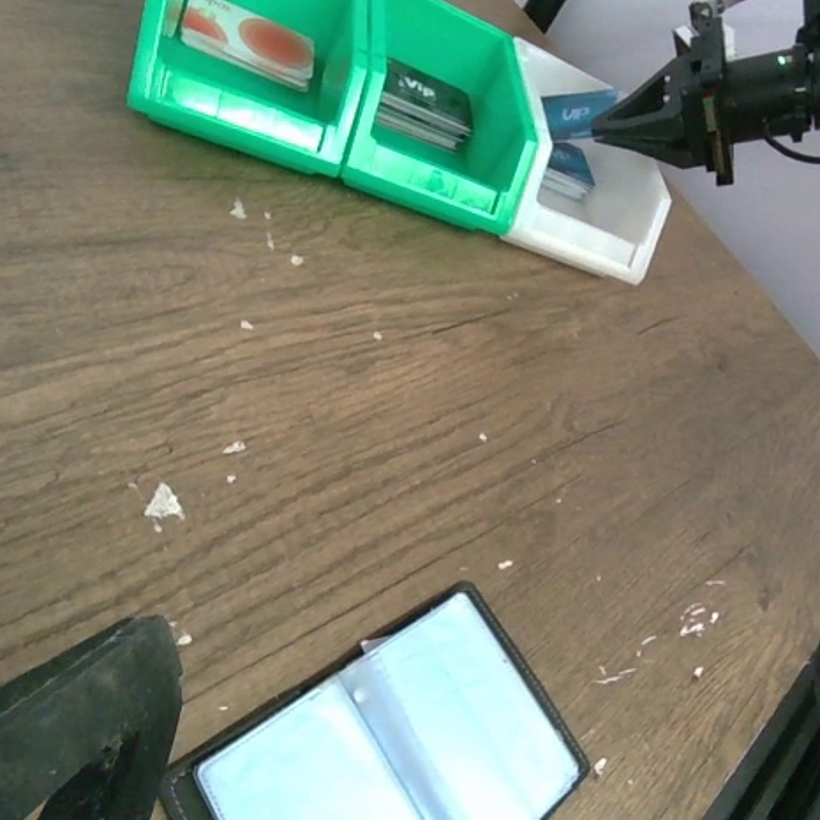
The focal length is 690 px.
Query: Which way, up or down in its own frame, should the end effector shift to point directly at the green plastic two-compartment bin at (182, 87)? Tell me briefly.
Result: The gripper should go up.
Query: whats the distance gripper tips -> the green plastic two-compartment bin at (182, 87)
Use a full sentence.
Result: The green plastic two-compartment bin at (182, 87) lies roughly 39.5 cm from the fingertips.
